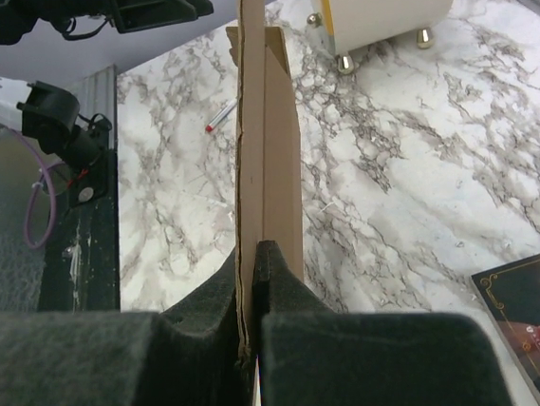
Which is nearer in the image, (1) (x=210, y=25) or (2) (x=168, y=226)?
(2) (x=168, y=226)

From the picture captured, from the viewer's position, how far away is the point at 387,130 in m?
0.511

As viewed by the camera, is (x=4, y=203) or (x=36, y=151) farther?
(x=36, y=151)

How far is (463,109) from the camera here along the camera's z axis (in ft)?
1.607

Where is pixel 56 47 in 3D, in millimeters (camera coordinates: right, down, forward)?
(-458, -334, 796)

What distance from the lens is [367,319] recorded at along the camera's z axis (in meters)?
0.034

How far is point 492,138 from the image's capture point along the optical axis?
454 mm

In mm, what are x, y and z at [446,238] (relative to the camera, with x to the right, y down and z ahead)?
(194, 39, 407)

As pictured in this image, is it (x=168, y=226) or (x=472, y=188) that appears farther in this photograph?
(x=168, y=226)

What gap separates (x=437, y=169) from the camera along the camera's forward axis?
45.5 centimetres

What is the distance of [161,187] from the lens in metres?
0.590

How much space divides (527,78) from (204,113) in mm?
488

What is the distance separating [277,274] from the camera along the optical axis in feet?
0.343

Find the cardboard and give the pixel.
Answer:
[268, 142]

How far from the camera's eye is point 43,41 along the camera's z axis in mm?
781

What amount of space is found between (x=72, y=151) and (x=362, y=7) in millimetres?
501

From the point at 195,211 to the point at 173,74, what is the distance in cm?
35.8

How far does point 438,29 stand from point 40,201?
2.426 feet
